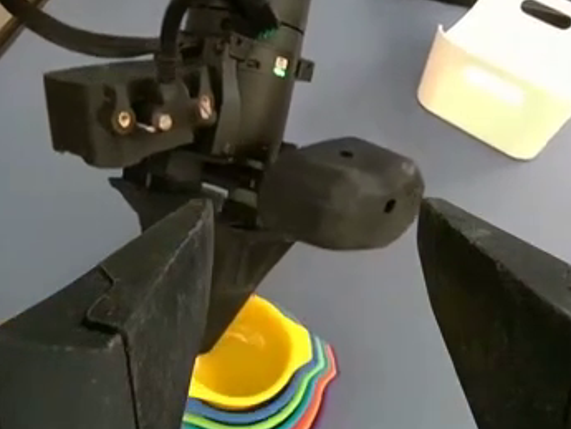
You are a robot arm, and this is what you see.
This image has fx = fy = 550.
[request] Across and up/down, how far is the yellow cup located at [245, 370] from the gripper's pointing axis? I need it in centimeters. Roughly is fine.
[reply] left: 3 cm, down: 16 cm
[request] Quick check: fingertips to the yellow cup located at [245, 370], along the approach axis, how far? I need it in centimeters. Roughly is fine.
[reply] around 13 cm
